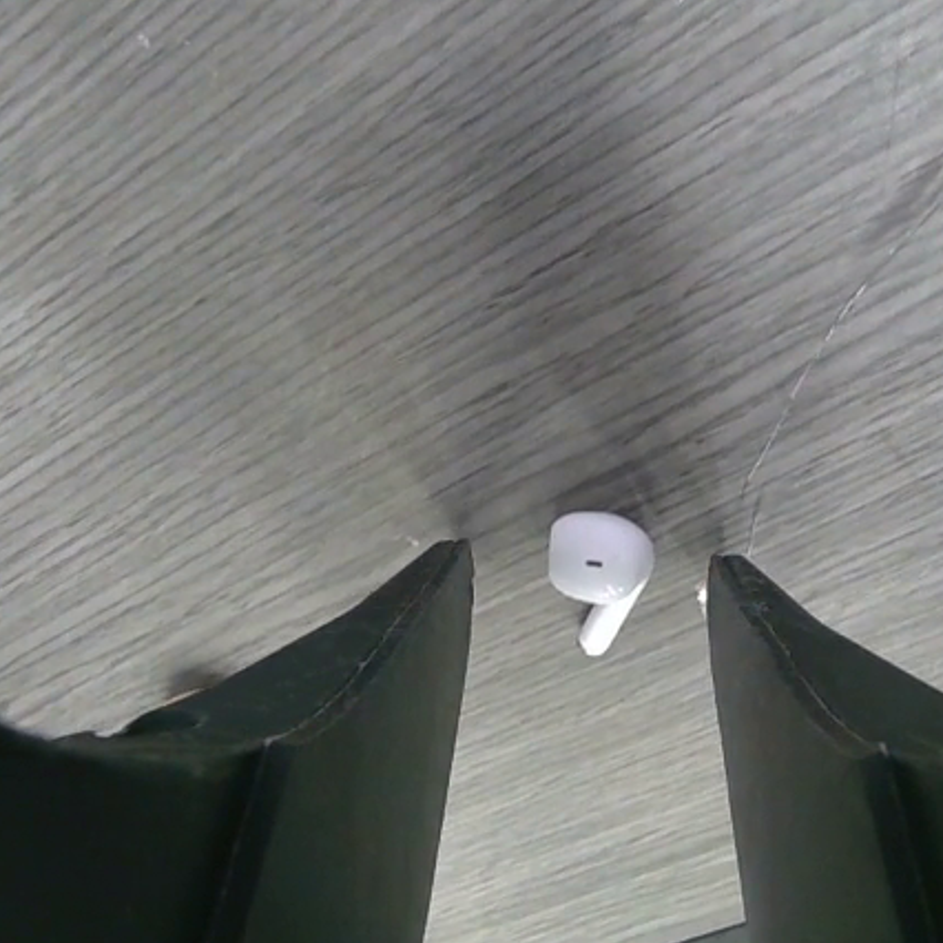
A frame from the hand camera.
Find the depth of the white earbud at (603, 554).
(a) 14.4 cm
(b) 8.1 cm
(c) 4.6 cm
a
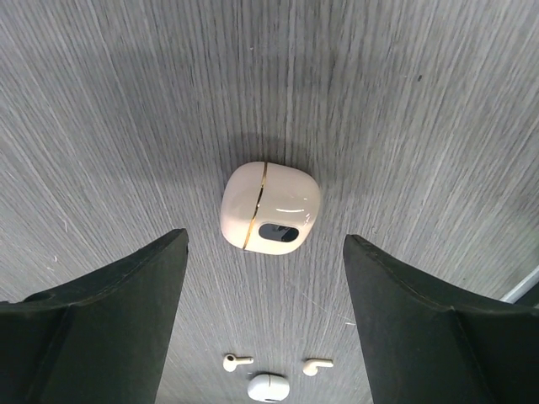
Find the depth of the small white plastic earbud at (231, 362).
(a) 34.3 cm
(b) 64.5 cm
a
